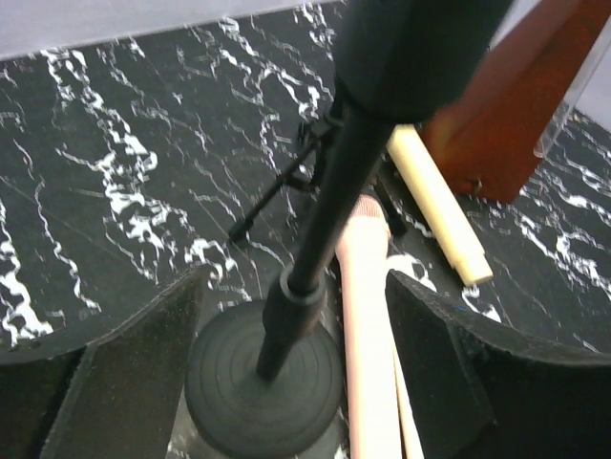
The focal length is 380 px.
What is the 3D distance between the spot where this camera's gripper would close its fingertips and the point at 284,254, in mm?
174

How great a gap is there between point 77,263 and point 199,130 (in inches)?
7.02

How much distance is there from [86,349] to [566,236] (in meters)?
0.46

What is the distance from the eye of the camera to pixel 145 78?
0.42 m

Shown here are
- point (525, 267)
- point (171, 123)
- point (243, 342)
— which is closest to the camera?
point (243, 342)

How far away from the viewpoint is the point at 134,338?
8.6 cm

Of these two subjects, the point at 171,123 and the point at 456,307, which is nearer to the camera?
the point at 456,307

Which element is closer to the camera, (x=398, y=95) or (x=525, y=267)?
(x=398, y=95)

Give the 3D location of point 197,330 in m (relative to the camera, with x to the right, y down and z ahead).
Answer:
(-0.075, 0.072, 0.275)

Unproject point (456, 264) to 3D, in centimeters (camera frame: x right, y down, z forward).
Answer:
(14.0, 2.8, 32.9)

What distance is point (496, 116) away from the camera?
0.33 meters

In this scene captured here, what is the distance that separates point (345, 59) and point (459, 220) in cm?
30.7

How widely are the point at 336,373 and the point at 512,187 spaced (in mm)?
273

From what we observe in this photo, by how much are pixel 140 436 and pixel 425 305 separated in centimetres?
8.0

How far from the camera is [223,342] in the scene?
0.849ft

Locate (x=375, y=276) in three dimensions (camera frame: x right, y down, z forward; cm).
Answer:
(5.9, 3.4, 28.7)

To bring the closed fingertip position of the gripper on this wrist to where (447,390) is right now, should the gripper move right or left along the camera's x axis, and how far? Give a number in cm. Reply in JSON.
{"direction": "right", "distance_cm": 3.7}

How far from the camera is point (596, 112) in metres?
0.54

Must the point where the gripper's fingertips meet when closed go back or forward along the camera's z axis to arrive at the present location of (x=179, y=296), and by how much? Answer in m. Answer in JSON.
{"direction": "back", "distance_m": 0.031}

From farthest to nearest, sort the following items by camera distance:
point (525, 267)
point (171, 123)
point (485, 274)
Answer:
point (171, 123), point (525, 267), point (485, 274)

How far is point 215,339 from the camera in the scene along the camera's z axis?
0.853 feet

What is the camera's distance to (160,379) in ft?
0.34

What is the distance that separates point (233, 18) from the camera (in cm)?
52.2

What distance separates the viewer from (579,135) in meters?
0.50

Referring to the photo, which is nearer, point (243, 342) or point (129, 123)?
point (243, 342)

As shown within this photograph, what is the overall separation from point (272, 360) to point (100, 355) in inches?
5.74

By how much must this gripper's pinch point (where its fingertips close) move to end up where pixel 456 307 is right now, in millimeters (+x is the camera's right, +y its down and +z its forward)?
(46, 2, -47)
